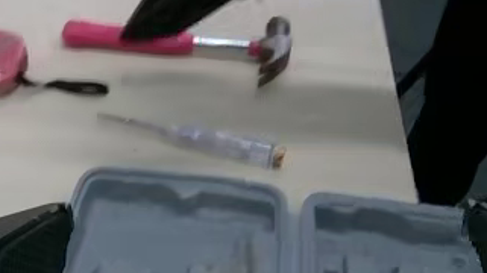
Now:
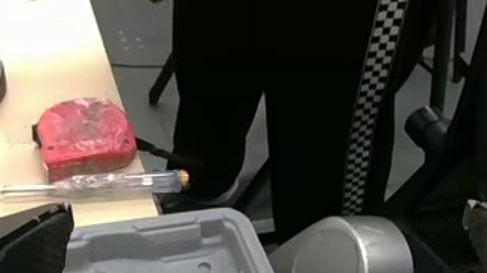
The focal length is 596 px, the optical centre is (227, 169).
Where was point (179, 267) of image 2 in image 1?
[434, 256]
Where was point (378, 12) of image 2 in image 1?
out of view
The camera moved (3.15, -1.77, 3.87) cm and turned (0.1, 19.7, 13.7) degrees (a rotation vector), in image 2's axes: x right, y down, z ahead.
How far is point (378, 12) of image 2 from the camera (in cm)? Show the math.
Same point in image 1: out of view, so can't triangulate
Estimated depth ≈ 67.1 cm
